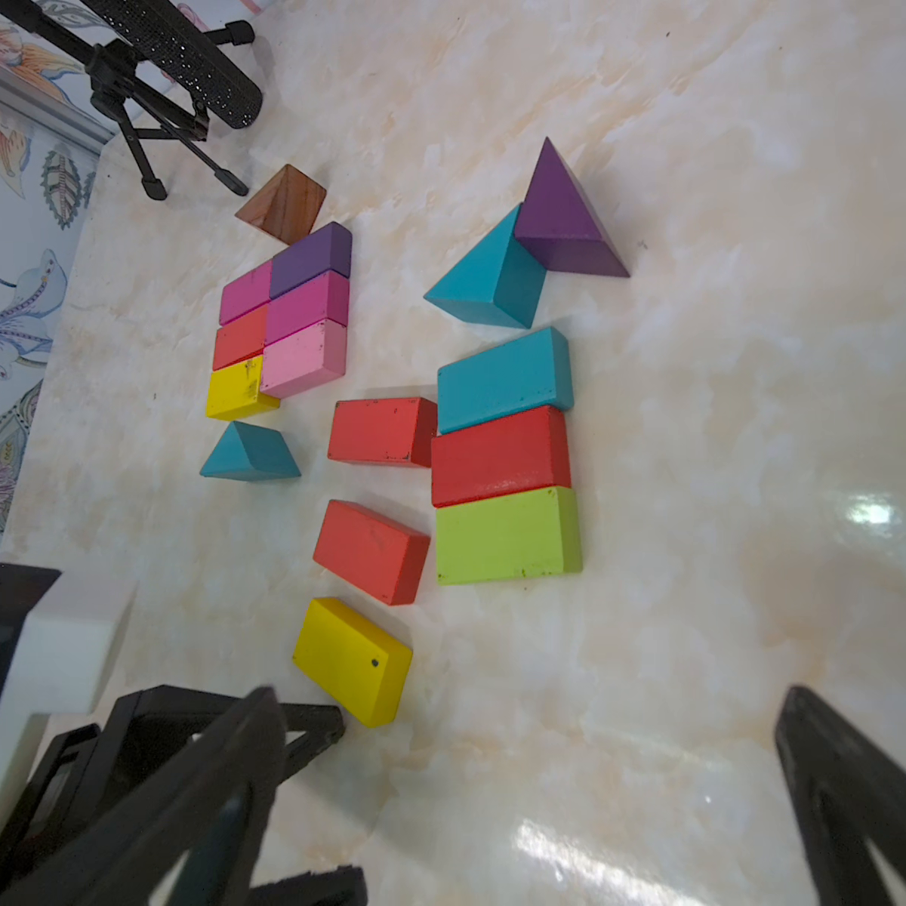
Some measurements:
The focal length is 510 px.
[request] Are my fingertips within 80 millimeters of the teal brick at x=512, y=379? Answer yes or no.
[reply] no
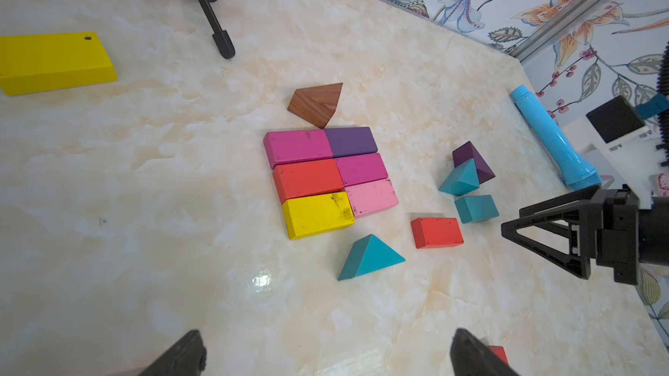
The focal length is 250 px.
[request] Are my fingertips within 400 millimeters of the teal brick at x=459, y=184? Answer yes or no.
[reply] yes
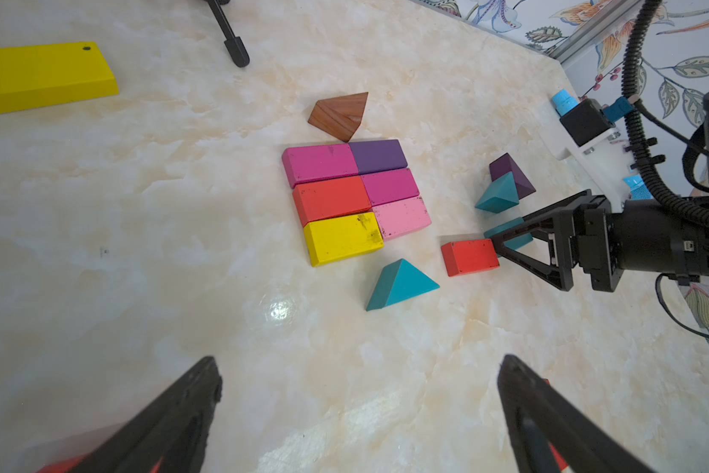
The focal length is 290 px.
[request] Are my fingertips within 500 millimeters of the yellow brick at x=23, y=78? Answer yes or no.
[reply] yes
